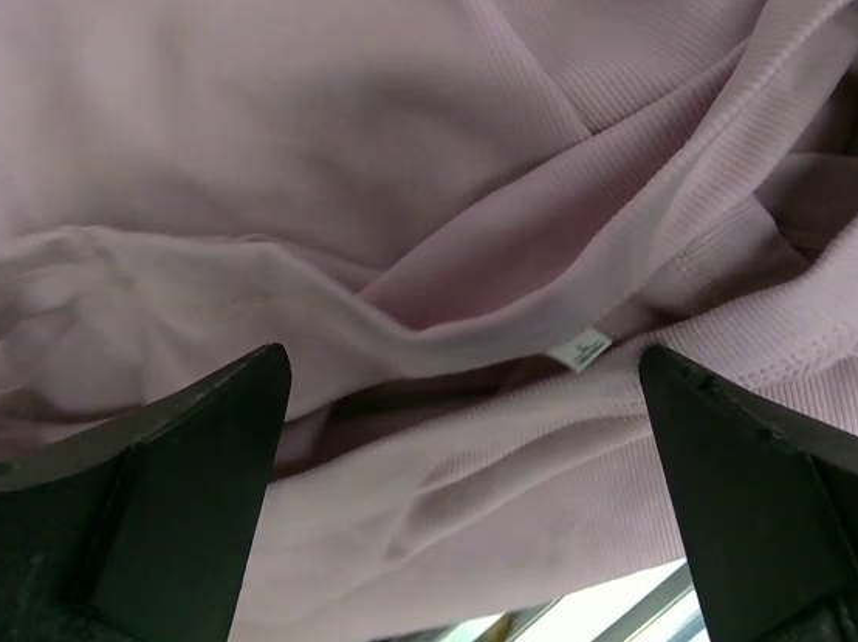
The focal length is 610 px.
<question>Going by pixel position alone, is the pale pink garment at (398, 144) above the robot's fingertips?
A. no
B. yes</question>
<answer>B</answer>
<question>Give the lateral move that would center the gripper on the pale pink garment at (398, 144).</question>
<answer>Left by 1.9cm</answer>
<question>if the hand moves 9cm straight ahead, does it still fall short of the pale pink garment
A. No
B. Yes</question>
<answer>A</answer>
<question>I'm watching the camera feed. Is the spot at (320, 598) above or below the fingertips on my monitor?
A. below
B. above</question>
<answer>A</answer>
